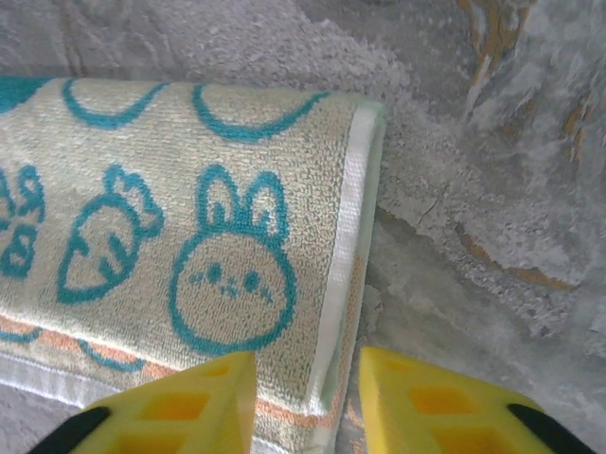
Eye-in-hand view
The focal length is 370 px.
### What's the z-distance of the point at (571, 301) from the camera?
11 centimetres

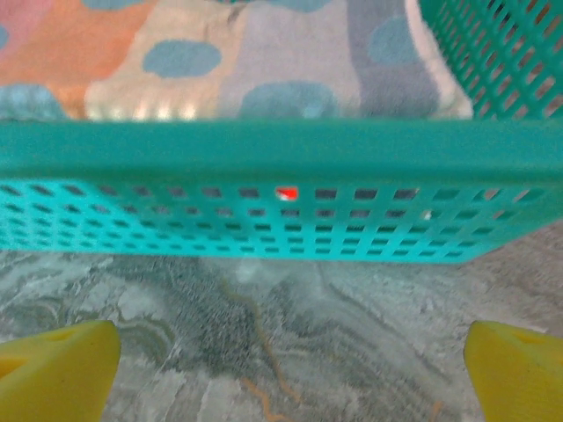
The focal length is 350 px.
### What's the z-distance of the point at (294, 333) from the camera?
15 centimetres

